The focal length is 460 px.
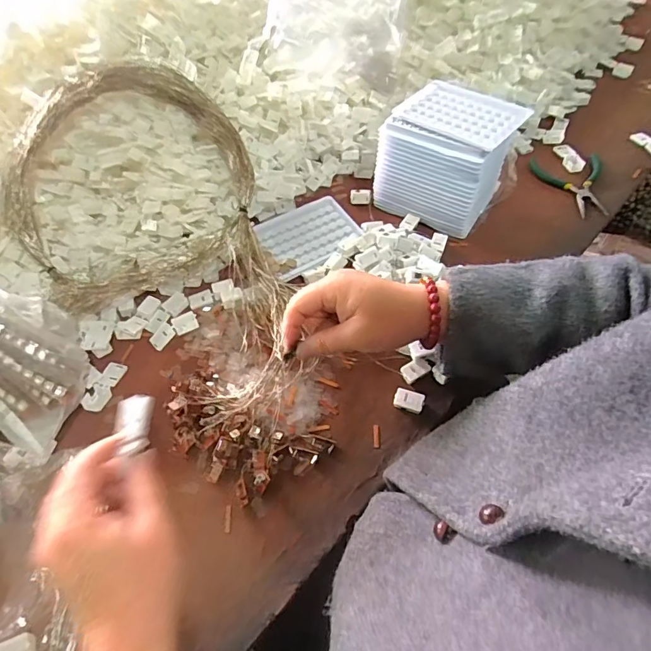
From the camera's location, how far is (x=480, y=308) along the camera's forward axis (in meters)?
0.342

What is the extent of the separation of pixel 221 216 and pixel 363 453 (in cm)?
34.6

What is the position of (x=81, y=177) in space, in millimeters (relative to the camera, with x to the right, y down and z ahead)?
(-313, -189, 583)

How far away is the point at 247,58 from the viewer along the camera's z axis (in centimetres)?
65.2

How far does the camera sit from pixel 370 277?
356 mm

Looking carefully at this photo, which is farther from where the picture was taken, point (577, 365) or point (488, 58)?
point (488, 58)

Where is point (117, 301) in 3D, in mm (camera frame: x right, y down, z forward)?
(-238, -27, 521)

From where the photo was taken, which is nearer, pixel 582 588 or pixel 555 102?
pixel 582 588

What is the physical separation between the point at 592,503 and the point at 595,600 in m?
0.053

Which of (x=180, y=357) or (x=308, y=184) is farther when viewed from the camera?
(x=308, y=184)

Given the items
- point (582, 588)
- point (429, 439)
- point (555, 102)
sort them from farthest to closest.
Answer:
1. point (555, 102)
2. point (429, 439)
3. point (582, 588)

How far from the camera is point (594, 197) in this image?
2.012 ft

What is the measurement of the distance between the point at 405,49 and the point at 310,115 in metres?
0.195

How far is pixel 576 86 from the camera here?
0.780 meters

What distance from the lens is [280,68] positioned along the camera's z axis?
0.671 meters

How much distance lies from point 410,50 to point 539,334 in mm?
578

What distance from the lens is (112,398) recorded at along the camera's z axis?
1.535 feet

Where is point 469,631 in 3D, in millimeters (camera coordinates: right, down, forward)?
(68, 145, 215)

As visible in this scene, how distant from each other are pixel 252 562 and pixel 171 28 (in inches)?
28.05

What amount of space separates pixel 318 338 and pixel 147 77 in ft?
1.472

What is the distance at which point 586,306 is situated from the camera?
1.129 feet

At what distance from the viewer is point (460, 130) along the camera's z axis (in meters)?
0.509

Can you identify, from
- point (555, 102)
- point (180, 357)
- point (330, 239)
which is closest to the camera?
point (180, 357)
